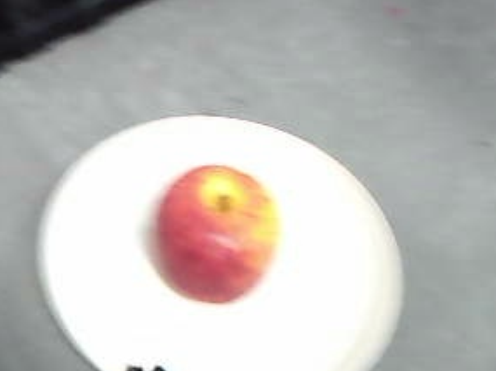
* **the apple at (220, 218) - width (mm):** 67
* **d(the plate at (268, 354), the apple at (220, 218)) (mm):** 82
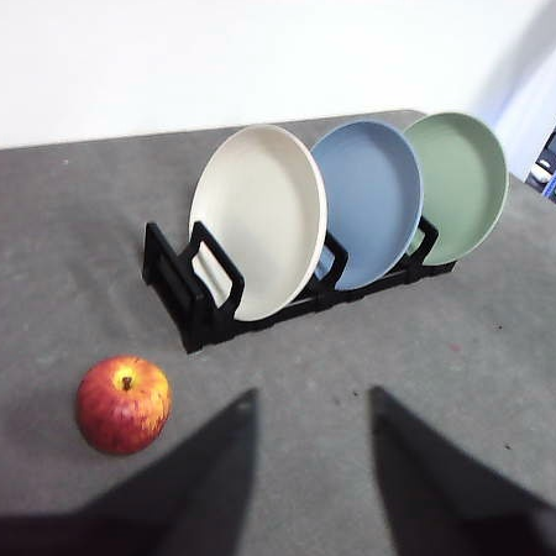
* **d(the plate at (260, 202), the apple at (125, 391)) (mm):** 266
